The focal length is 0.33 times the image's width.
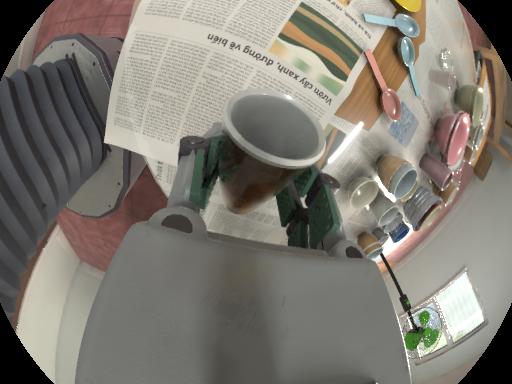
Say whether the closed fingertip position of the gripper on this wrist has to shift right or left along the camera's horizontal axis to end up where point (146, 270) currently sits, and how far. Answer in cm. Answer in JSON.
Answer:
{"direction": "left", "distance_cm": 2.0}

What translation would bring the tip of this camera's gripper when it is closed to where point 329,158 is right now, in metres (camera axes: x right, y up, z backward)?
(0.113, 0.035, -0.108)

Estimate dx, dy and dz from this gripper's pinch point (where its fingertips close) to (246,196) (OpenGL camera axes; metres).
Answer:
(-0.005, -0.020, 0.013)

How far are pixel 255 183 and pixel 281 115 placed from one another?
57 mm

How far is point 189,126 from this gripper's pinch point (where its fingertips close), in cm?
11.8

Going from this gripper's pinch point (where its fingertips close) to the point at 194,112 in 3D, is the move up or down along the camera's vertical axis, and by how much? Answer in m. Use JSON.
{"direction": "up", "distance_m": 0.078}

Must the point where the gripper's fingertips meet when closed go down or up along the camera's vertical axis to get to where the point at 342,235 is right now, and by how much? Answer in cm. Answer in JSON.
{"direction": "down", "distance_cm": 3.5}

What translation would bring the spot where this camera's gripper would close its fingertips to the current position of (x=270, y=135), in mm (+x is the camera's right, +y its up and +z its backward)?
(13, 29, -3)

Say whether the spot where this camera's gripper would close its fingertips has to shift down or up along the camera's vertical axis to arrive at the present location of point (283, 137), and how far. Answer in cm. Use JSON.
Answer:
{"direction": "up", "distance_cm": 2.6}

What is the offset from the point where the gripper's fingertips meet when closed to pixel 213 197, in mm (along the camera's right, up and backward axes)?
(-66, -25, -130)

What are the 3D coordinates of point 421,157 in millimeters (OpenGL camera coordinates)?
(388, 81, -251)

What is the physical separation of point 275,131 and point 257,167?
0.060 m

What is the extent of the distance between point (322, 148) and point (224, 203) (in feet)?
0.349

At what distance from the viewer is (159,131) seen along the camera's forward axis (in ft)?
0.595

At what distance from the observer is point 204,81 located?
15.4 cm

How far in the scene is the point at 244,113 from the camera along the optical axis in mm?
107

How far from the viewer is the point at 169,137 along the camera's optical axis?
0.189 metres

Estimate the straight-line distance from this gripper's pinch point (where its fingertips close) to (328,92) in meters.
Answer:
0.149

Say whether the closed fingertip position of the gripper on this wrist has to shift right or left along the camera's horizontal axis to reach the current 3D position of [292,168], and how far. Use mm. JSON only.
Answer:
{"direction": "right", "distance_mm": 18}

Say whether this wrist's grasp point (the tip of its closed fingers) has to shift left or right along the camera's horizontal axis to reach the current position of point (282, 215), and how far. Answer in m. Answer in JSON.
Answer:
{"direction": "right", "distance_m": 0.021}
